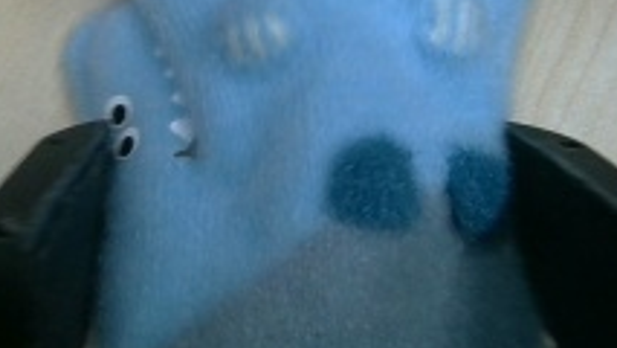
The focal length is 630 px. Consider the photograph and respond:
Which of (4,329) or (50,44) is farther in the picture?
(50,44)

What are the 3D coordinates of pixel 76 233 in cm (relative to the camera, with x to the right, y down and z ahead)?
(-2.8, 0.7, 7.4)

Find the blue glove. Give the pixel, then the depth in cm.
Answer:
[317,201], 7.5 cm

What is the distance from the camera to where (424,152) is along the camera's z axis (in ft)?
0.258

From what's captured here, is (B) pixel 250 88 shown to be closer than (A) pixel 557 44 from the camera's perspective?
Yes

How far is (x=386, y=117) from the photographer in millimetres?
78

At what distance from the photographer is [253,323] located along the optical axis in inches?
2.91

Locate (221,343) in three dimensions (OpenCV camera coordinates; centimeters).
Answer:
(-1.0, 2.0, 7.4)

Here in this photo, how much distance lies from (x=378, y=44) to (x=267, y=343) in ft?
0.148

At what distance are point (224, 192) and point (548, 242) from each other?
0.041 metres

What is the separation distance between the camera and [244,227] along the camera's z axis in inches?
3.04

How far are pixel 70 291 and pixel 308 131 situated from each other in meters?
0.034

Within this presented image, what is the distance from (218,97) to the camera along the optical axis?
0.262ft

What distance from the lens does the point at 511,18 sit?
3.67 inches

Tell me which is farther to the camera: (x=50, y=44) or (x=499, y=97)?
(x=50, y=44)

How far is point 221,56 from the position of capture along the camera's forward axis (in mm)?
80

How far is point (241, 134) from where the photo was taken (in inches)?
3.12
